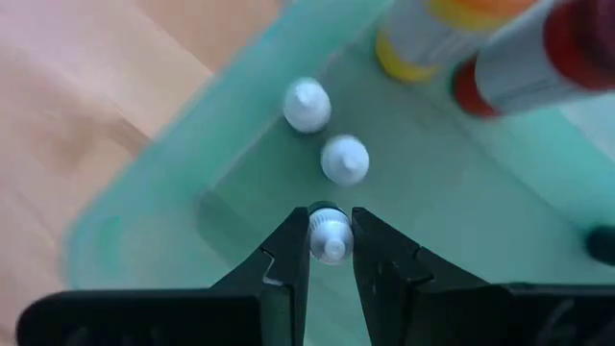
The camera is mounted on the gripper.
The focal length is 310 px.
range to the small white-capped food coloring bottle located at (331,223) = 3.8 inches.
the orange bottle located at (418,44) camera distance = 4.3 inches.
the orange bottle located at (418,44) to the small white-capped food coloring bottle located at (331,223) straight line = 2.7 inches.
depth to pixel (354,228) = 4.0 inches.
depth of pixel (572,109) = 5.9 inches.
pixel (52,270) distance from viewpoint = 5.9 inches.
